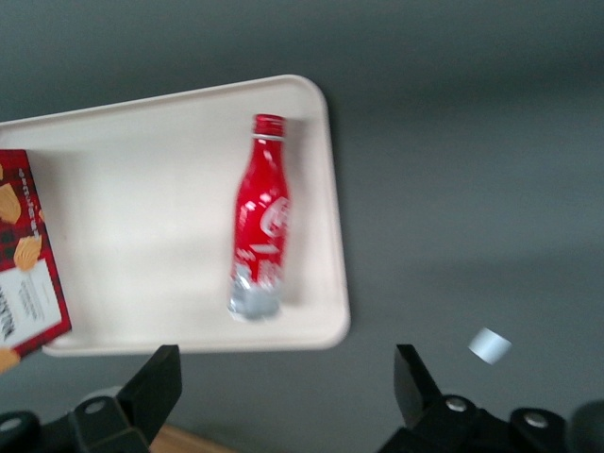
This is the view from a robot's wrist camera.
The surface at column 310, row 326 has a depth from the camera of 15.0 in.
The scene depth at the surface at column 283, row 156 is 13.9 in.
Measured point to point, the surface at column 283, row 156 and the surface at column 55, row 212 are 10.5 in apart.
The surface at column 55, row 212 sits 15.7 in from the camera.
The surface at column 504, row 109 lies at roughly 12.7 in from the camera.
The camera's distance to the surface at column 303, row 314 comes out to 15.0 in.
As far as I can tell, the surface at column 348, row 153 is 13.6 in from the camera.
The distance between the lens and the surface at column 552, row 118 is 12.5 in.
